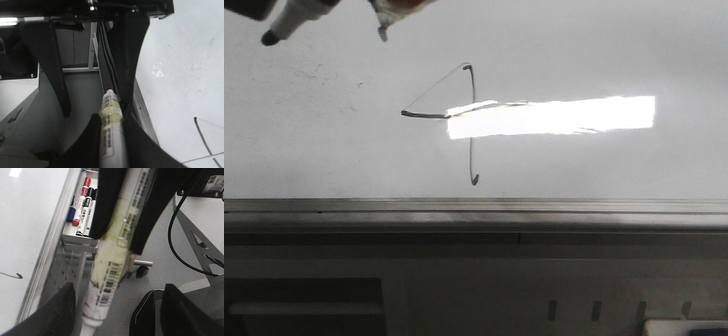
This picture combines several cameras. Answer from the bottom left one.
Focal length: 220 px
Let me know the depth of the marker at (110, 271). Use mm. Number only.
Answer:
102
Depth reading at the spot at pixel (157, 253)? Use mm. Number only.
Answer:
1323
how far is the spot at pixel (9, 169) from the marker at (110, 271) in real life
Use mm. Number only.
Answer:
243
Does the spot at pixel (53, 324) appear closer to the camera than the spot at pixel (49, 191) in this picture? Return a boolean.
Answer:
true
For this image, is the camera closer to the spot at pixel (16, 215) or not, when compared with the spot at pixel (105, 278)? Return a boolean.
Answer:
false
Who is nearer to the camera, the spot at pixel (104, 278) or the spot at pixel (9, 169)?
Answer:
spot at pixel (104, 278)
